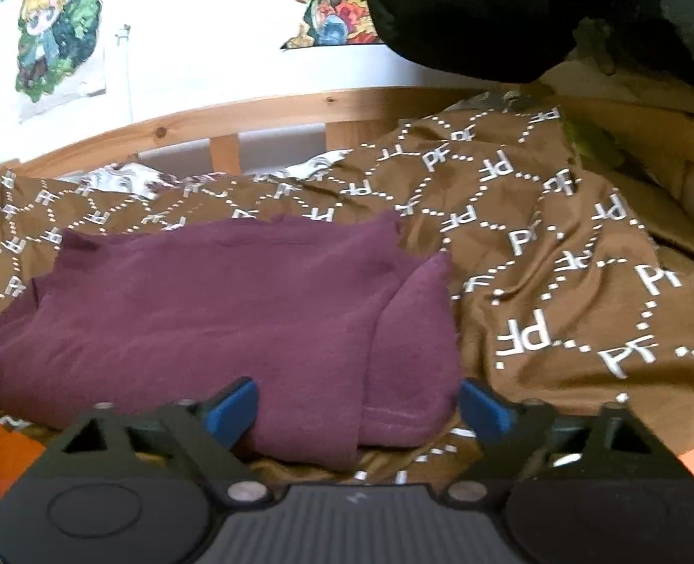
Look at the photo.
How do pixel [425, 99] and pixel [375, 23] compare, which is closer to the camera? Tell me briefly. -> Comparing how far pixel [425, 99] and pixel [375, 23] are from the camera, the nearer is pixel [375, 23].
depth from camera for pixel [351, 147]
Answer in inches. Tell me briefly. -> The range from the camera to pixel [351, 147] is 22.7 inches.
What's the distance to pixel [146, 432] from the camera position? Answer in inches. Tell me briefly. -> Pixel [146, 432] is at a depth of 2.9 inches.
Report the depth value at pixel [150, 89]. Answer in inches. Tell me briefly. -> Pixel [150, 89] is at a depth of 21.9 inches.
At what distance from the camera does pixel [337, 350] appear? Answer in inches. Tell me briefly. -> The distance between the lens and pixel [337, 350] is 7.4 inches.
